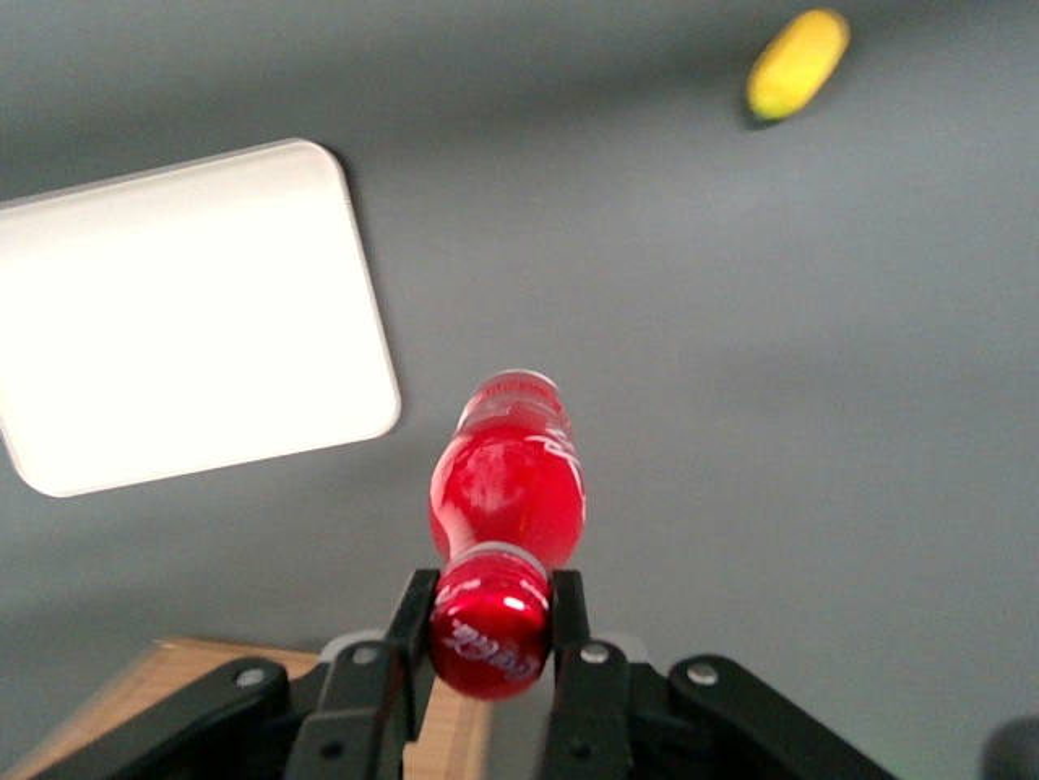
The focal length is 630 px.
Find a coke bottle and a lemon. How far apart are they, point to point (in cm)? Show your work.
Coke bottle: pixel (507, 475), depth: about 17.6 cm
Lemon: pixel (796, 62), depth: about 45.2 cm
Difference across the image: about 33.2 cm
Depth difference = 45.2 - 17.6 = 27.6 cm
Straight-line distance = sqrt(difference across the image^2 + depth difference^2) = sqrt(33.2^2 + 27.6^2) = 43.2 cm
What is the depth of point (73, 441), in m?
0.575
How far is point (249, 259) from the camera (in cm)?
53.8
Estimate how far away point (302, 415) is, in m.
0.566
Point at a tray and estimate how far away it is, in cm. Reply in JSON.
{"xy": [181, 317], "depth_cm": 55.0}
